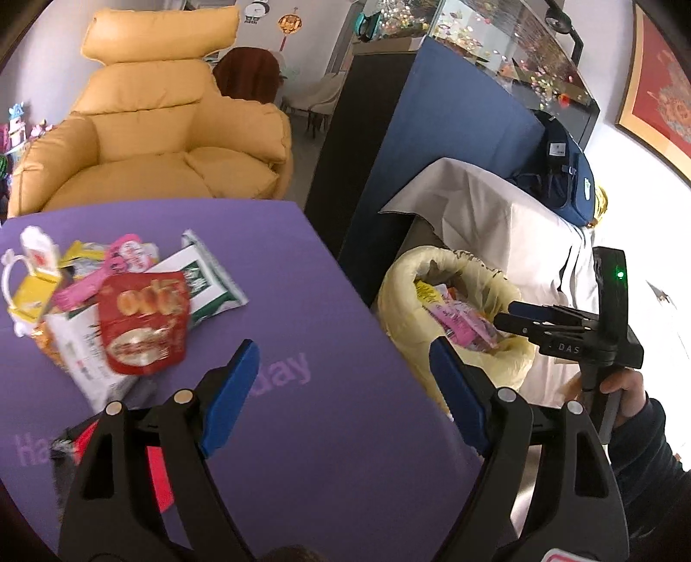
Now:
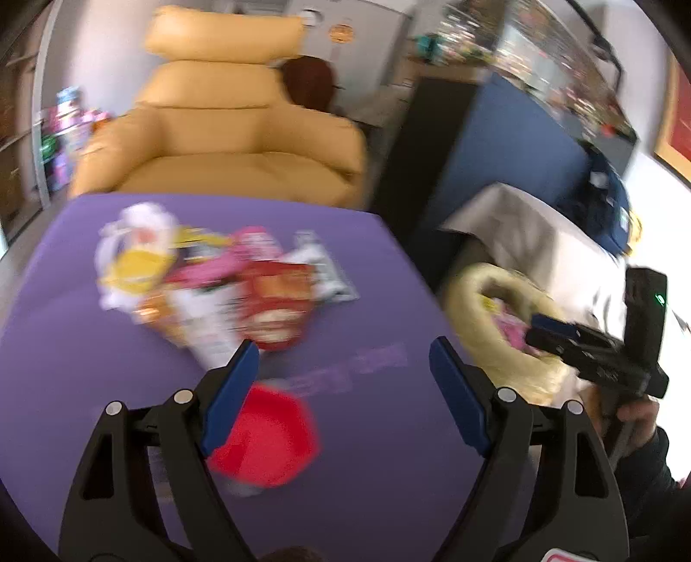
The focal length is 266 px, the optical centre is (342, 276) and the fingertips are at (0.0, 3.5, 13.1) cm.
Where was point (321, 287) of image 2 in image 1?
[205, 295]
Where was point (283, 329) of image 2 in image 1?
[152, 350]
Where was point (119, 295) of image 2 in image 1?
[21, 323]
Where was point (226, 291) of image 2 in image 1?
[93, 312]
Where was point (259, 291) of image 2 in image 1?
[120, 309]
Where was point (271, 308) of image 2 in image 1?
[136, 327]
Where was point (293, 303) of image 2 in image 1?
[164, 318]
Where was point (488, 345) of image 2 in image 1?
[425, 344]
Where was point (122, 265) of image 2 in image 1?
[20, 292]
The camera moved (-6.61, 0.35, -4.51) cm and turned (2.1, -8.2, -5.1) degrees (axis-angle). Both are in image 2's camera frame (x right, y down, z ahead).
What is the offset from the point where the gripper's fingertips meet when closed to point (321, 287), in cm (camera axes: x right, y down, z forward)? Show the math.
Match in image 1: (205, 295)
Lens distortion: too large to triangulate
Depth ~ 25.1 cm
Right of the camera = (x - centre x) * depth / focal length = (321 - 342) * 25.1 / 266 = -2.0 cm
Down from the camera = (y - centre y) * depth / focal length = (287 - 276) * 25.1 / 266 = 1.0 cm
Offset = (right, down, depth) - fingertips = (-2.0, 1.0, 25.1) - (0.0, 3.5, 13.1) = (-2.0, -2.5, 12.0) cm
Between the fingers? no
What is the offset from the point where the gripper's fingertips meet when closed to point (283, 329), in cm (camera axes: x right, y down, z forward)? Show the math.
Match in image 1: (152, 350)
Lens distortion: too large to triangulate
Depth ~ 20.3 cm
Right of the camera ~ -4.7 cm
Down from the camera ~ 4.2 cm
Offset = (right, down, depth) - fingertips = (-4.7, 4.2, 20.3) - (0.0, 3.5, 13.1) = (-4.7, 0.7, 7.2) cm
Between the fingers? no
